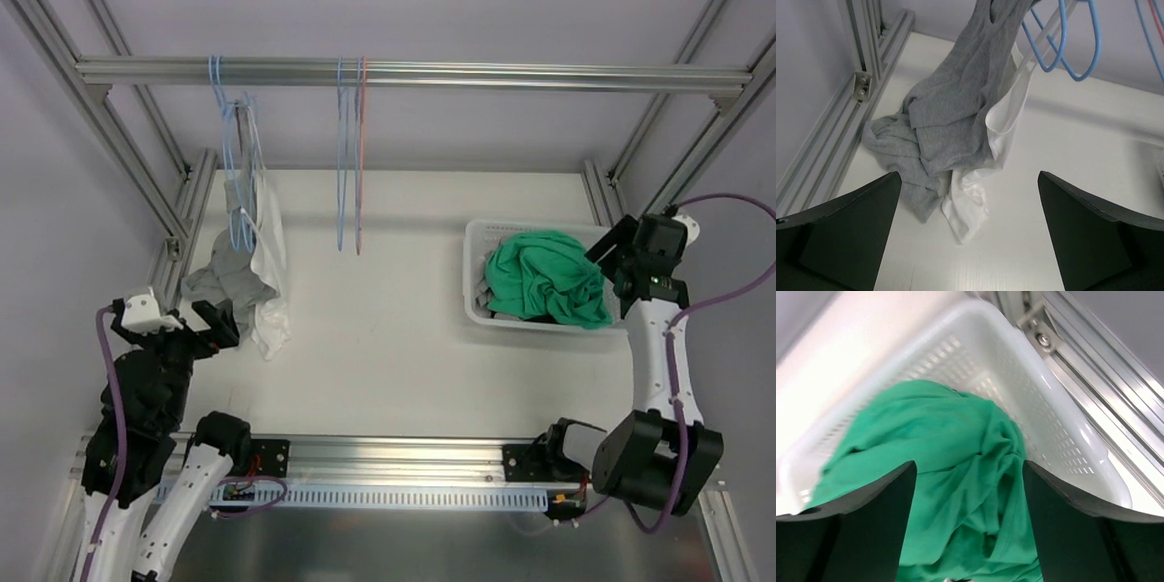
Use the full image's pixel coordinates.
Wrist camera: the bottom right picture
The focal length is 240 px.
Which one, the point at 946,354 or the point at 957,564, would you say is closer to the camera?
the point at 957,564

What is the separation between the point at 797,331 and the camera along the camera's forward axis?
0.461m

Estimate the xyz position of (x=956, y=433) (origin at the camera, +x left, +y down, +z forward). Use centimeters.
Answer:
(1.3, -0.6, 21.4)

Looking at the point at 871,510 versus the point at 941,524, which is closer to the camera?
the point at 871,510

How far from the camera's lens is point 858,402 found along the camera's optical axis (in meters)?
0.287

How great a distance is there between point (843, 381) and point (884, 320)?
0.420 feet

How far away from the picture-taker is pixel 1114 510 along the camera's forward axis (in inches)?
2.90

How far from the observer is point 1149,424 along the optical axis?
0.263m

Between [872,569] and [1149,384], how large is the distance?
0.313 meters

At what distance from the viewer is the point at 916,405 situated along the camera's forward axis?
0.712ft

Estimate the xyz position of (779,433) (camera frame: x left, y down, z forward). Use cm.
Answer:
(37.8, -1.2, 46.3)

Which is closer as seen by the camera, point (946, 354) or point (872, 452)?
point (872, 452)

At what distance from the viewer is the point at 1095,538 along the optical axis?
63 millimetres

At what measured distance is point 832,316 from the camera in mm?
433

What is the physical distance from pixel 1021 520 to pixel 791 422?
47.3 centimetres

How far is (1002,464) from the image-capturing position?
0.724 ft

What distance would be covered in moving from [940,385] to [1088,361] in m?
0.178

